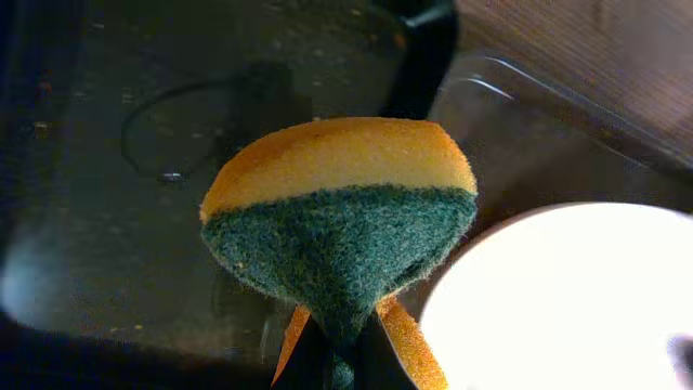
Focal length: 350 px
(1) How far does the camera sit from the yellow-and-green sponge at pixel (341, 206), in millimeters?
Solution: 64 millimeters
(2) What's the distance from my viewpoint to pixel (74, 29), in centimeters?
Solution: 15.6 centimeters
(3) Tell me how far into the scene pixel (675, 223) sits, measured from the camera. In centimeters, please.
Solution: 20.0 centimeters
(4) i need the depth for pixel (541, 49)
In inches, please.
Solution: 8.3 inches
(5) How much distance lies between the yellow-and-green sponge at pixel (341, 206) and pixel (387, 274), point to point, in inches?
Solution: 0.8 inches
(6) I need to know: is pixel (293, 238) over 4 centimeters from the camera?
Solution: yep
